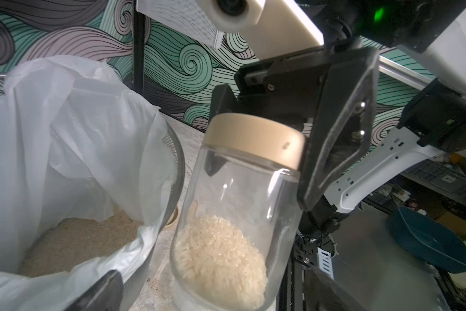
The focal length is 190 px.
to reach the white liner at (37, 144) the gripper should move how much each direction in its frame
a: right: 228 millimetres, then up: 7 millimetres, then forward: 166 millimetres b: left: 228 millimetres, then up: 7 millimetres, then forward: 166 millimetres
b: left: 228 millimetres, then up: 7 millimetres, then forward: 166 millimetres

